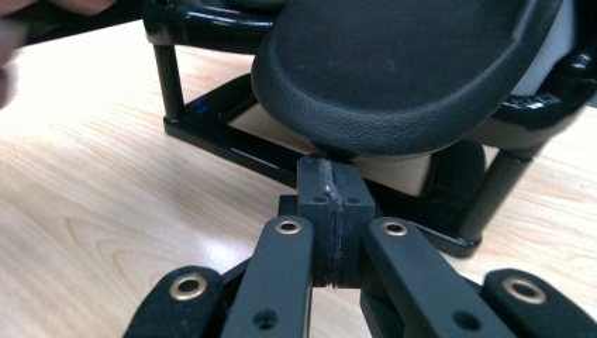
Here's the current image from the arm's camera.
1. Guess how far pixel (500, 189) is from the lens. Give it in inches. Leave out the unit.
6.5
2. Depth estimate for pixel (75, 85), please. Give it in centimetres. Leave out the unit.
33.1
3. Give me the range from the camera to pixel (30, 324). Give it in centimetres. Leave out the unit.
14.6
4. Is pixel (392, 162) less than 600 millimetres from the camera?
yes
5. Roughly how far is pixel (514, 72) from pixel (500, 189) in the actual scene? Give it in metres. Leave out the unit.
0.075
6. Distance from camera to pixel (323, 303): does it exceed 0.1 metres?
yes
